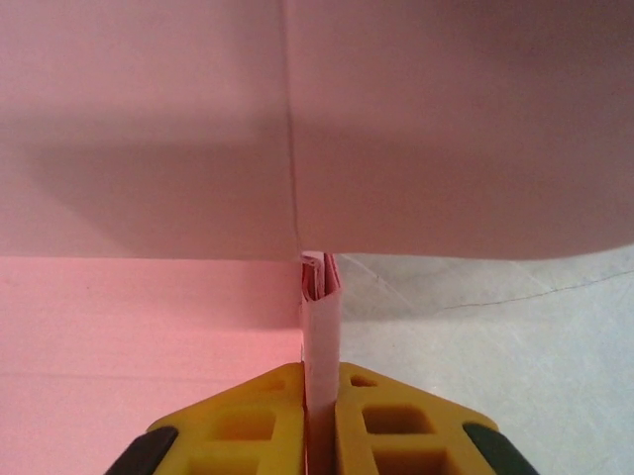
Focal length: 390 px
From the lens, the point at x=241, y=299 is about 108 mm away.
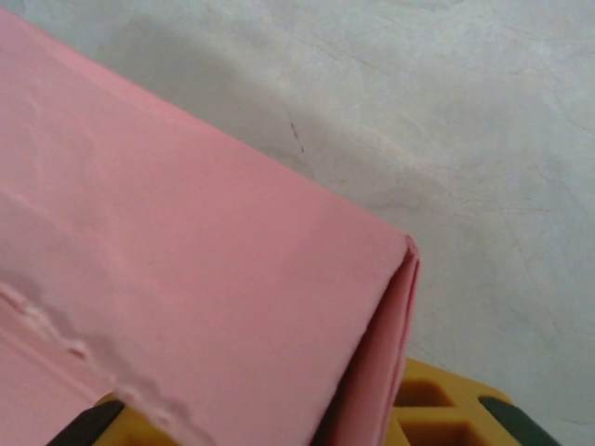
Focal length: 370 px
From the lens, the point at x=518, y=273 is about 158 mm away.
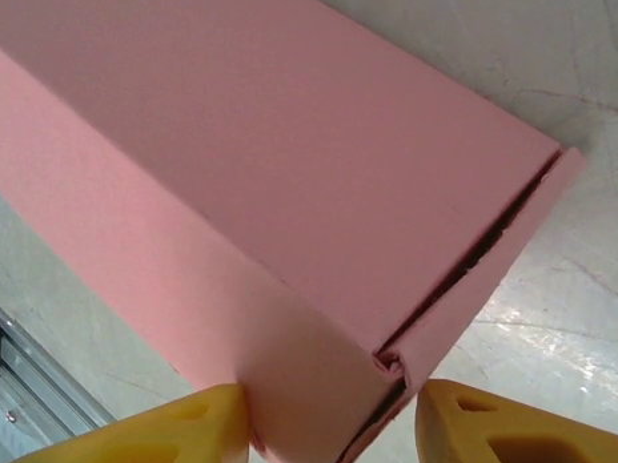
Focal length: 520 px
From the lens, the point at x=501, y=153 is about 123 mm away.
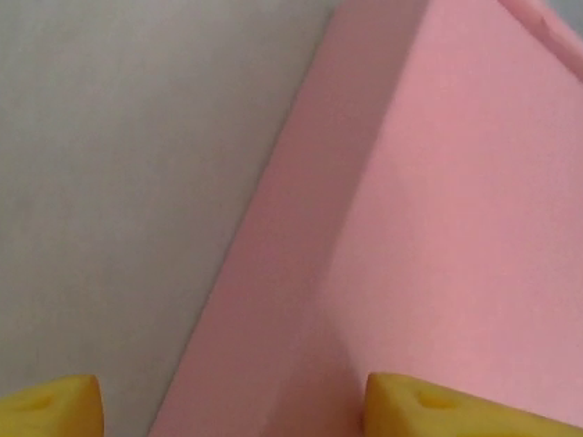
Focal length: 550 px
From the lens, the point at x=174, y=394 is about 115 mm away.
